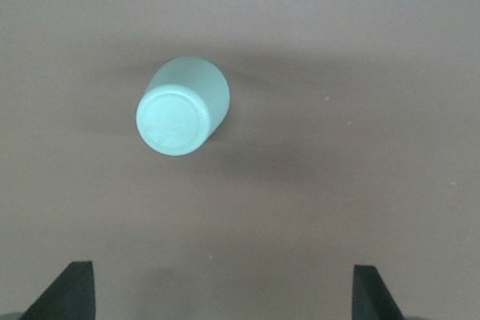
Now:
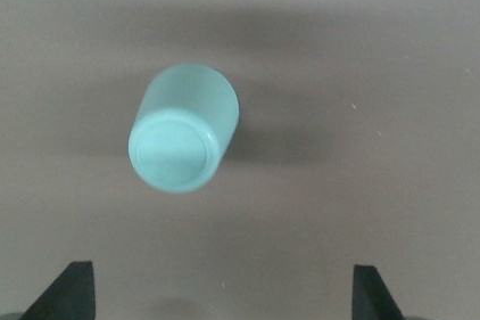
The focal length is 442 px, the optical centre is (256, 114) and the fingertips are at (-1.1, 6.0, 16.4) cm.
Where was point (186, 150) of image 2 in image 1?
[182, 119]
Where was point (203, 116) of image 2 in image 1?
[199, 93]
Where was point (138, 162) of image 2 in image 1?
[143, 128]
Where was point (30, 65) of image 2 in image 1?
[57, 53]
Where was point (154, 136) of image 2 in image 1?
[157, 106]
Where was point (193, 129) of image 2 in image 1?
[190, 102]
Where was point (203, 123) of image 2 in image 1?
[198, 98]
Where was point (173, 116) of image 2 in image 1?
[174, 91]
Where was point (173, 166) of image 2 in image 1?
[171, 132]
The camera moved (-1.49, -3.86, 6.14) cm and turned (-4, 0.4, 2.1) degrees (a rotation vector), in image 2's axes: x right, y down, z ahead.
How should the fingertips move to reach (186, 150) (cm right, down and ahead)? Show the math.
Match in image 1: (182, 119)
Lens distortion: small
Corrected for the turn = (182, 119) rotated by (4, -0.4, -2.1) degrees = (178, 91)
Parallax in y = 91 - 150 = -59 px
Pixels from centre = 91 - 114 = -23 px
Depth = (focal length * move down - pixels from centre * move ahead) / parallax = (442 * (-3.86) - (-23) * 6.14) / (-59) = (-1706.12 - (-141.22)) / (-59) = -1564.9 / (-59) = 26.5 cm
Right of the camera = (x - centre x) * depth / focal length = (186 - 256) * 26.5 / 442 = -4.2 cm
Down from the camera = (y - centre y) * depth / focal length = (150 - 114) * 26.5 / 442 = 2.2 cm
Offset = (right, down, depth) - fingertips = (-4.2, 2.2, 26.5) - (-1.1, 6.0, 16.4) = (-3.1, -3.8, 10.1) cm
Between the fingers? no
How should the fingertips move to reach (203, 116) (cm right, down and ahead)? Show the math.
Match in image 1: (199, 93)
Lens distortion: small
Corrected for the turn = (199, 93) rotated by (4, -0.4, -2.1) degrees = (194, 64)
Parallax in y = 64 - 116 = -52 px
Pixels from centre = 64 - 114 = -50 px
Depth = (focal length * move down - pixels from centre * move ahead) / parallax = (442 * (-3.86) - (-50) * 6.14) / (-52) = (-1706.12 - (-307)) / (-52) = -1399.12 / (-52) = 26.9 cm
Right of the camera = (x - centre x) * depth / focal length = (203 - 256) * 26.9 / 442 = -3.2 cm
Down from the camera = (y - centre y) * depth / focal length = (116 - 114) * 26.9 / 442 = 0.1 cm
Offset = (right, down, depth) - fingertips = (-3.2, 0.1, 26.9) - (-1.1, 6.0, 16.4) = (-2.1, -5.9, 10.5) cm
Between the fingers? no
